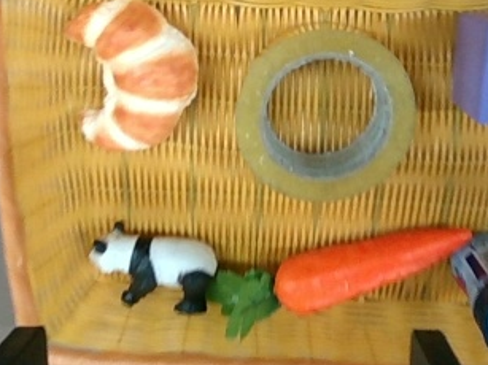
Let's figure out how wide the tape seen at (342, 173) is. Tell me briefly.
Best guess: 4.4 inches.

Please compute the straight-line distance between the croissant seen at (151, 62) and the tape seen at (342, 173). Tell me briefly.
Estimated: 5.4 inches.

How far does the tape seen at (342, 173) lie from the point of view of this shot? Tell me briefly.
Somewhere near 15.5 inches.

